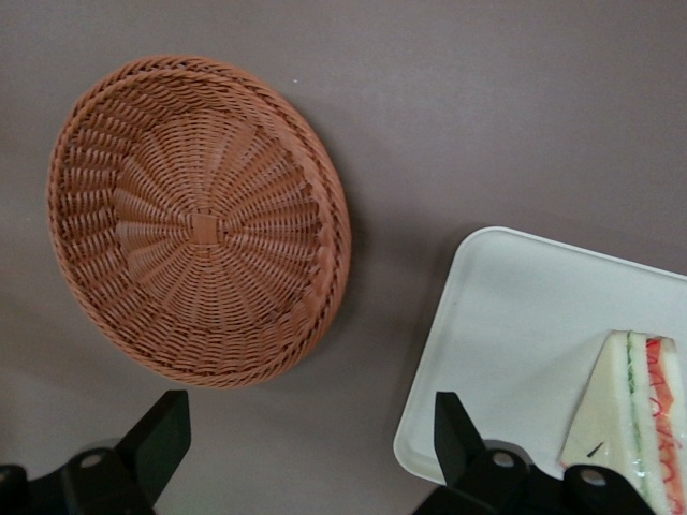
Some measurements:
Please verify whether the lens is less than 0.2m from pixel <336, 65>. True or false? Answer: False
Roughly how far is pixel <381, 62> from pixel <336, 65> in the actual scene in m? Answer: My estimate is 0.039m.
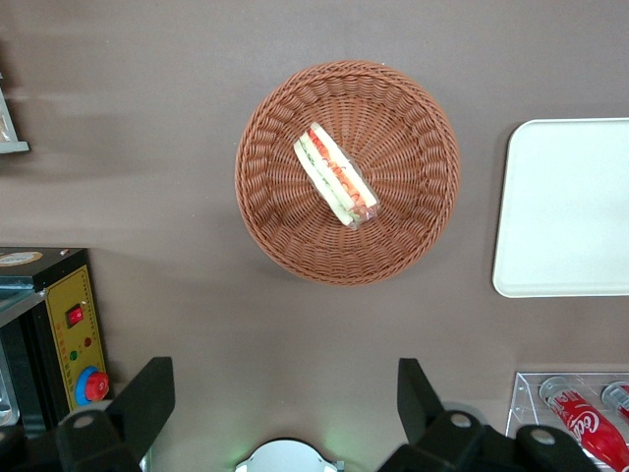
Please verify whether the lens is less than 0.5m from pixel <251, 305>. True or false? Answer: False
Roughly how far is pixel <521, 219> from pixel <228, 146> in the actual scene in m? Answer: My estimate is 0.442m.
